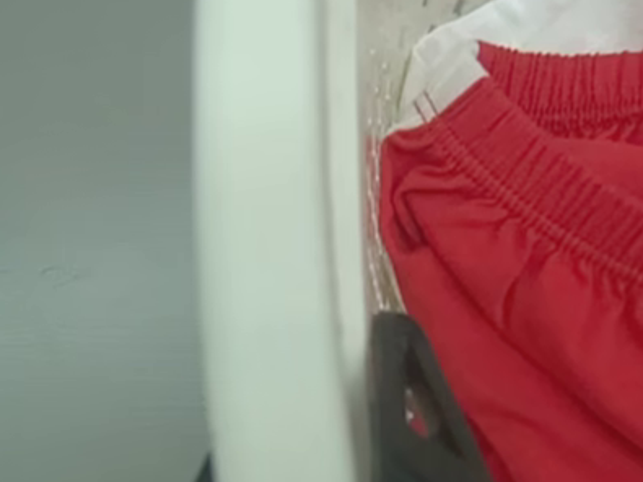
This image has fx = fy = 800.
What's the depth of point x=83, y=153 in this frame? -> 38.6 cm.
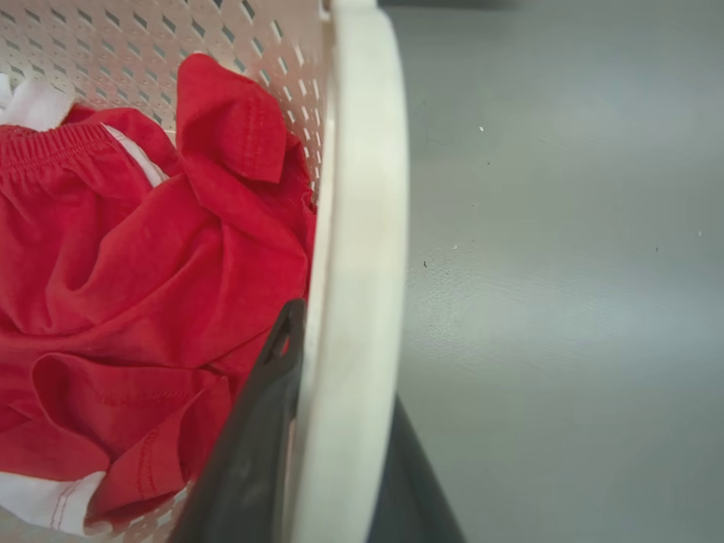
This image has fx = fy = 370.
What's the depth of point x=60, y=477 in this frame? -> 12.9 cm.
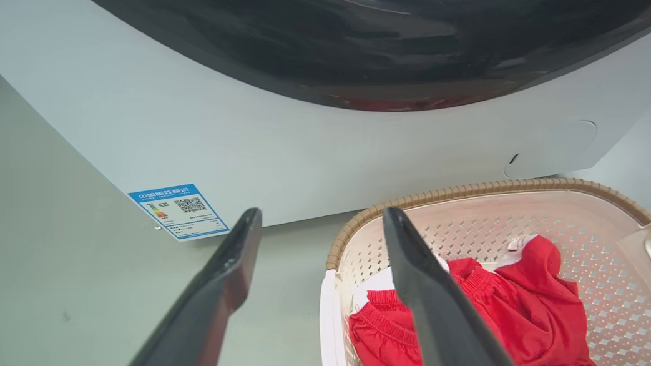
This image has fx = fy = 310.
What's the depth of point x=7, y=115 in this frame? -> 58.1 cm.
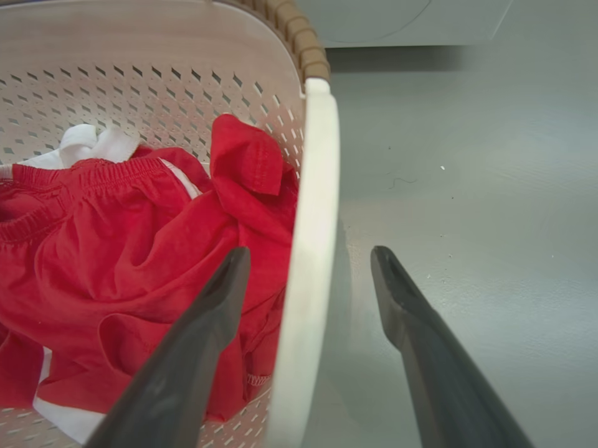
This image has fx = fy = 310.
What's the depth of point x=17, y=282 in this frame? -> 20.7 cm.
